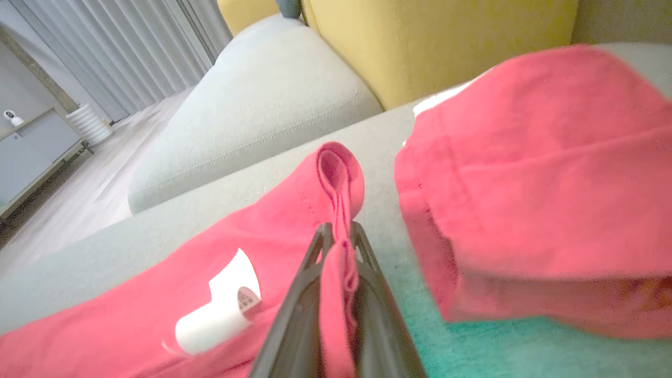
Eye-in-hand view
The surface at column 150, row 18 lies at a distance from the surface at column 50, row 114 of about 57.0 inches.
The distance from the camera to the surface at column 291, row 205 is 5.5 inches.
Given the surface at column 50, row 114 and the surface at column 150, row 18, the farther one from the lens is the surface at column 150, row 18.
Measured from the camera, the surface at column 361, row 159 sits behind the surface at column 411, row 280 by 4.0 inches.
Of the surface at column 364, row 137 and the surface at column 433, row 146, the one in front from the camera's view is the surface at column 433, row 146.
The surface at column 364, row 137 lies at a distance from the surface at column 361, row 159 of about 1.8 inches.
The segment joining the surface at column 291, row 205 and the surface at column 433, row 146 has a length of 3.1 inches.
